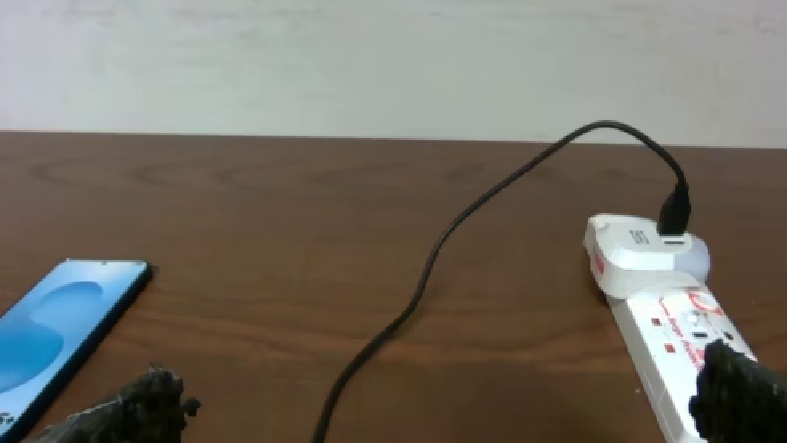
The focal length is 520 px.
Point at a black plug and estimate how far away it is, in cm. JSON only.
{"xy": [672, 223], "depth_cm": 33.3}
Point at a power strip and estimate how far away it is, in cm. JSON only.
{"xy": [651, 267], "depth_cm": 32.2}
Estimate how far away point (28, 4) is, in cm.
56.7
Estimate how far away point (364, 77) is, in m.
0.58
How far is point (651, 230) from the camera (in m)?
0.34
